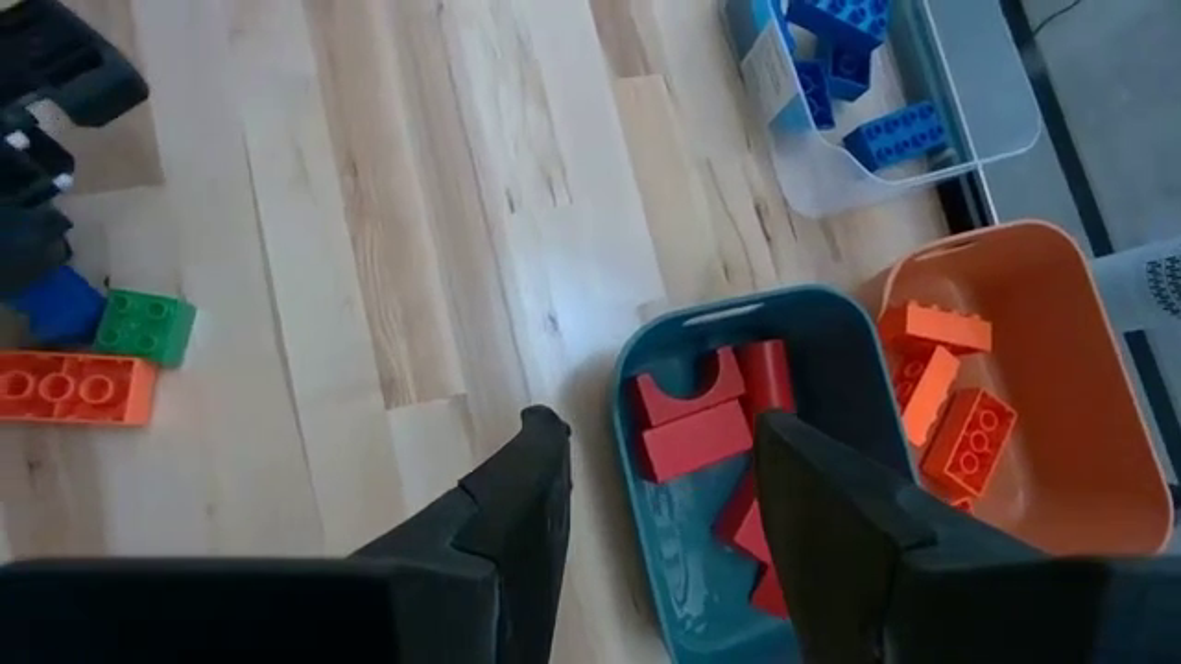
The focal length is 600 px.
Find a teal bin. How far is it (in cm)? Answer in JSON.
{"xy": [715, 628], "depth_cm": 34.5}
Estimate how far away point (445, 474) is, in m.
0.33
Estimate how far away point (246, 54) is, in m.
0.34
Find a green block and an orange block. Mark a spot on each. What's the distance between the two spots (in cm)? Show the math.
Green block: at (144, 325), depth ~ 29.0 cm
Orange block: at (63, 388), depth ~ 28.0 cm
Difference across the image ~ 4.3 cm
Depth difference = 29.0 - 28.0 = 1.0 cm
Straight-line distance = sqrt(difference across the image**2 + depth difference**2) = sqrt(4.3**2 + 1.0**2) = 4.4 cm
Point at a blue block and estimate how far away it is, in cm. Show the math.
Pixel: (905, 135)
Edges: (887, 115), (902, 161)
Size in the image = sqrt((902 - 887)**2 + (161 - 115)**2) = 48 px
Physical size ~ 3.2 cm
Depth = focal length * physical size / size in the image = 600 * 3.2 / 48 = 40.0 cm
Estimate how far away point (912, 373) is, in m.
0.38
